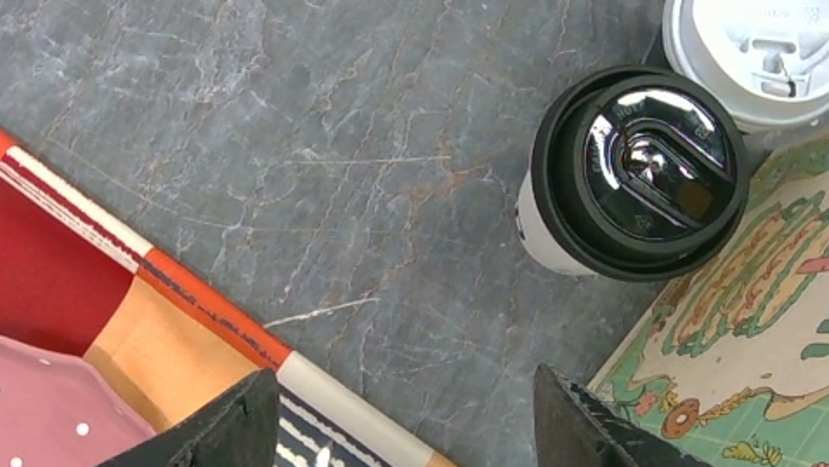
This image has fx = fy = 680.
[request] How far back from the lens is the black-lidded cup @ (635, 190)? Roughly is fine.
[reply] 26 cm.
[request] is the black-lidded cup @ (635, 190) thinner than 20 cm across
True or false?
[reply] True.
